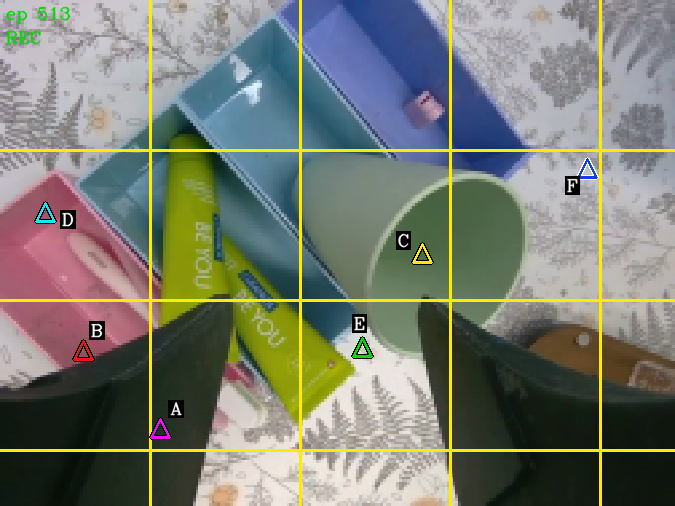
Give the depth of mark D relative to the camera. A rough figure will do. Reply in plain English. The camera is 26 cm from mark D.
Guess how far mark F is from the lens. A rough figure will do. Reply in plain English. It's about 36 cm away.
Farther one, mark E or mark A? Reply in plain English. Farther: mark E
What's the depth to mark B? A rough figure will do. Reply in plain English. 26 cm or so.
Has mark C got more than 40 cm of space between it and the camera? no
